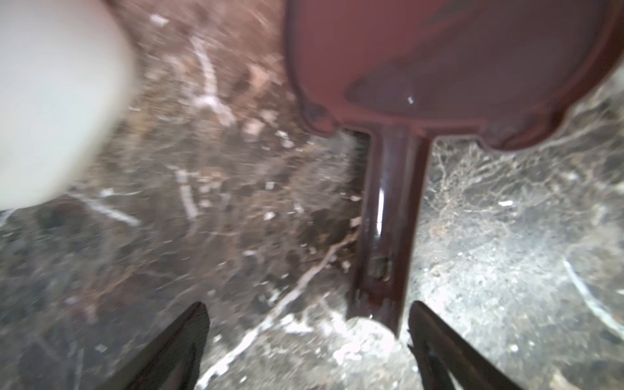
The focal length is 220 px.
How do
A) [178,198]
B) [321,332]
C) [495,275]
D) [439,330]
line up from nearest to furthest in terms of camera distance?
[439,330] → [495,275] → [321,332] → [178,198]

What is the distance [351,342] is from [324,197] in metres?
0.088

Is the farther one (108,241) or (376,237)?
(108,241)

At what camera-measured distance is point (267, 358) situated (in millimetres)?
152

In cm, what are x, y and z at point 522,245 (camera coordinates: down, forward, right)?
(2.9, 11.8, 11.7)

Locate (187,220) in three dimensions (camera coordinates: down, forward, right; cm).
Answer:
(2.3, 17.0, -9.2)

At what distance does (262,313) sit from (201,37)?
0.652 feet

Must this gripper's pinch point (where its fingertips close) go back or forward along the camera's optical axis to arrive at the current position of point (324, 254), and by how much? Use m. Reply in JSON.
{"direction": "forward", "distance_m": 0.050}

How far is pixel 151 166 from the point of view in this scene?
179 millimetres

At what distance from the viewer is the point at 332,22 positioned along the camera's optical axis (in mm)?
145

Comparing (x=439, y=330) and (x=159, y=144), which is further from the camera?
(x=159, y=144)

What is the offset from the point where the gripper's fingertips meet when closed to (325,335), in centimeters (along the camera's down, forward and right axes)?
(3.9, 4.9, 1.4)

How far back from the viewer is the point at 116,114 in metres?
0.182

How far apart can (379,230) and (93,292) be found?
0.813 feet

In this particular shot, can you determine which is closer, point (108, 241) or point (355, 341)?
point (355, 341)

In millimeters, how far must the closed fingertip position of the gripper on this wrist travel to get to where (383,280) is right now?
60

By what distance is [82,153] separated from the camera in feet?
0.598

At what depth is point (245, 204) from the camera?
0.520 ft

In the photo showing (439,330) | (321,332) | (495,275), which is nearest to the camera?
(439,330)

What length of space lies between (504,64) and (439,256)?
0.351 ft

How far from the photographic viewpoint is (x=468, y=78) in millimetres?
126

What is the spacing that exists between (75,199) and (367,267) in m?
0.259

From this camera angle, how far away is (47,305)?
206 millimetres

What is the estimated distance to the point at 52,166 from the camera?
17.0cm

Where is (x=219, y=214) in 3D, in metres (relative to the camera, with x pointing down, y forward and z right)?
(0.018, 0.163, -0.065)

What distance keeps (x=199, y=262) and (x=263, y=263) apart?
0.052 metres

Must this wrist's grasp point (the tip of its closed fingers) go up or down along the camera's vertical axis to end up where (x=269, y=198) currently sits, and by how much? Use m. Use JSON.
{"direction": "up", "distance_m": 0.044}
